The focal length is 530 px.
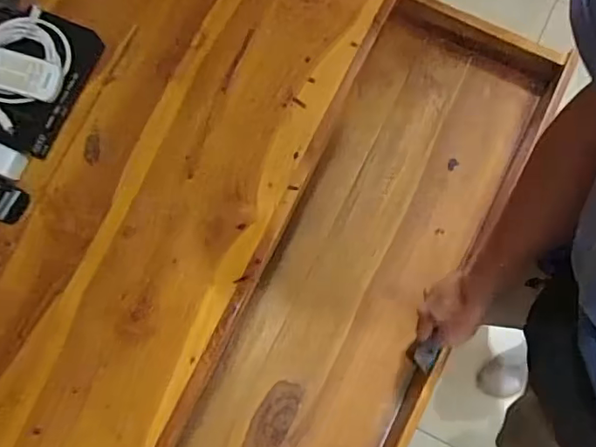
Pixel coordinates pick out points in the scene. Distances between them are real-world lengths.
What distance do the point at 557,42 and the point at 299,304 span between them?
126.3 centimetres

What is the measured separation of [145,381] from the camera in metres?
0.623

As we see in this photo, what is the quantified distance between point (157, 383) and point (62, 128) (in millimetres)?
335

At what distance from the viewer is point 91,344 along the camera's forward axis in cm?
62.6

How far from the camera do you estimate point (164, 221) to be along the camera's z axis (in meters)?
0.651

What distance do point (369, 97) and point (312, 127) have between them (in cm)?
16.5

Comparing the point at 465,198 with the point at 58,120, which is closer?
the point at 58,120

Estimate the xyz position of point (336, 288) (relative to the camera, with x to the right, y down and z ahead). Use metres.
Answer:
(0.054, 0.091, 0.743)

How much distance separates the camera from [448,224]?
78.0 cm

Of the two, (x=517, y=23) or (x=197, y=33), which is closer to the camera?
(x=197, y=33)

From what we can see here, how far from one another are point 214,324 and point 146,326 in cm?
8.1

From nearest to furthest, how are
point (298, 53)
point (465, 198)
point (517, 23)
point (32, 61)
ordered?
point (32, 61)
point (298, 53)
point (465, 198)
point (517, 23)

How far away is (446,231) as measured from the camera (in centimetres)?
77.6

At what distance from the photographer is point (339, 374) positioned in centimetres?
73.6

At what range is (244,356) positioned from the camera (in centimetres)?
72.7

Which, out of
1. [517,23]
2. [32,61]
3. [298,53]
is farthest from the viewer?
[517,23]

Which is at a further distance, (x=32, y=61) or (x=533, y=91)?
(x=533, y=91)

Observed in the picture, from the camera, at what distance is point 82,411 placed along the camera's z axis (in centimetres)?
61.4

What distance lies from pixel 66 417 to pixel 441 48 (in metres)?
0.718

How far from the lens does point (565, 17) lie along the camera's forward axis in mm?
1532

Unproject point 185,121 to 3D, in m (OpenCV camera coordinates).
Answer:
(-0.141, -0.127, 0.672)

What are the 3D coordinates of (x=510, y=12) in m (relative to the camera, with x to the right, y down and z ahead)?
(0.618, -0.614, 1.539)

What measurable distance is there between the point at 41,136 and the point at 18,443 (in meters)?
0.353
